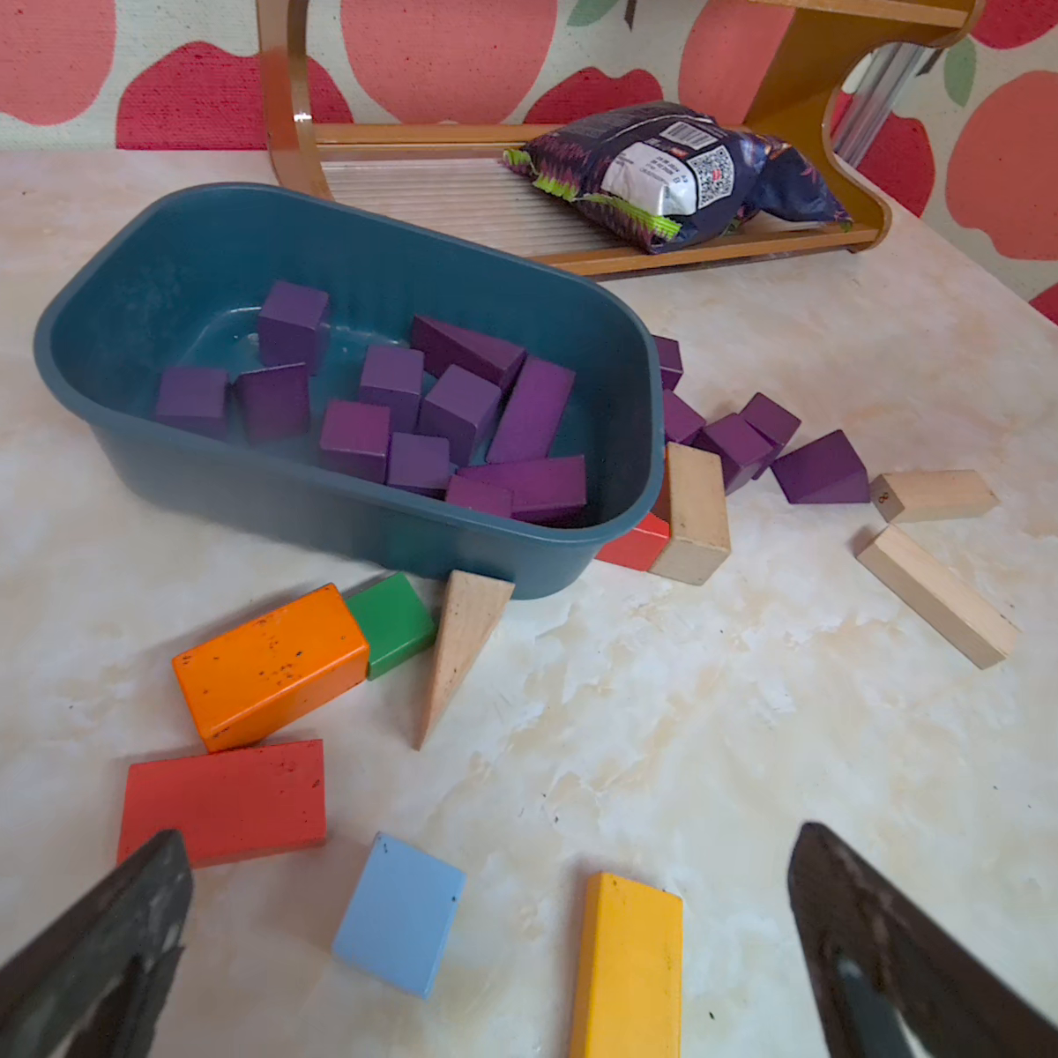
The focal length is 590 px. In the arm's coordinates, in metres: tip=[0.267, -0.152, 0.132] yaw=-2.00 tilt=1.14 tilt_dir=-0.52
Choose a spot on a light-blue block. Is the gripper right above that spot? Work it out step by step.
Light-blue block: at (399, 912)
Going straight down, the gripper lands at: (420, 921)
Gap right in the image ≈ -0.005 m
Gap up in the image ≈ 0.002 m
Image right, in the arm's axes = (cos(yaw), sin(yaw)) = (cos(-2.00), sin(-2.00)) = (-0.416, -0.909)
Image up, in the arm's axes = (-sin(yaw), cos(yaw)) = (0.909, -0.416)
Move = gap right * image right + gap up * image up = -0.005 * (-0.416, -0.909) + 0.002 * (0.909, -0.416) = (0.004, 0.004) m
Goal = tip + move = (0.267, -0.152) + (0.004, 0.004) = (0.271, -0.148) m
Distance to move = sqrt(0.004^2 + 0.004^2) = 0.006 m
Lined up (within 0.02 m)? 0.006 < 0.02, so yes
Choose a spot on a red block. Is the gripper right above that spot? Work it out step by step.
Red block: at (222, 795)
Going straight down, the gripper lands at: (420, 921)
Gap right in the image ≈ -0.062 m
Gap up in the image ≈ 0.033 m
Image right, in the arm's axes = (cos(yaw), sin(yaw)) = (cos(-2.00), sin(-2.00)) = (-0.416, -0.909)
Image up, in the arm's axes = (-sin(yaw), cos(yaw)) = (0.909, -0.416)
Move = gap right * image right + gap up * image up = -0.062 * (-0.416, -0.909) + 0.033 * (0.909, -0.416) = (0.056, 0.043) m
Goal = tip + move = (0.267, -0.152) + (0.056, 0.043) = (0.323, -0.109) m
Distance to move = sqrt(0.056^2 + 0.043^2) = 0.071 m
Lined up (within 0.02 m)? 0.071 >= 0.02, so no
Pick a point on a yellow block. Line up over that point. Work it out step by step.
Yellow block: at (624, 960)
Going straight down, the gripper lands at: (420, 921)
Gap right in the image ≈ 0.066 m
Gap up in the image ≈ -0.007 m
Image right, in the arm's axes = (cos(yaw), sin(yaw)) = (cos(-2.00), sin(-2.00)) = (-0.416, -0.909)
Image up, in the arm's axes = (-sin(yaw), cos(yaw)) = (0.909, -0.416)
Move = gap right * image right + gap up * image up = 0.066 * (-0.416, -0.909) + (-0.007) * (0.909, -0.416) = (-0.034, -0.057) m
Goal = tip + move = (0.267, -0.152) + (-0.034, -0.057) = (0.233, -0.209) m
Distance to move = sqrt((-0.034)^2 + (-0.057)^2) = 0.066 m
Lined up already (within 0.02 m)? 0.066 >= 0.02, so no
